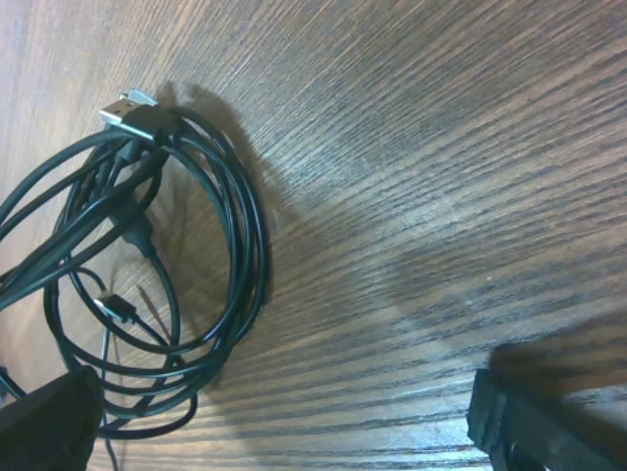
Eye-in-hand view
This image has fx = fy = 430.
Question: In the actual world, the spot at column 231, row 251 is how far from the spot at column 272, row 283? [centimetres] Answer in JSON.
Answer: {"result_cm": 1.9}

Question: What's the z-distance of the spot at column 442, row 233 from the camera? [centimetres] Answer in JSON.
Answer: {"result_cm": 10.0}

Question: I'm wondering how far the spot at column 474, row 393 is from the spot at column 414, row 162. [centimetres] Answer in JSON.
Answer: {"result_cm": 5.6}

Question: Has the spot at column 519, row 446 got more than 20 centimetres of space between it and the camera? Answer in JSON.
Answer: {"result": false}

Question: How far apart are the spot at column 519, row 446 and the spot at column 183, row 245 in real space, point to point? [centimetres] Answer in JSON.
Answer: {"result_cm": 14.7}

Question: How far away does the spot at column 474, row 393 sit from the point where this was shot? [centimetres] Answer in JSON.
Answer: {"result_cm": 10.0}

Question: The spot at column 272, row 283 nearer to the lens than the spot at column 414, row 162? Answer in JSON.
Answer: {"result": false}

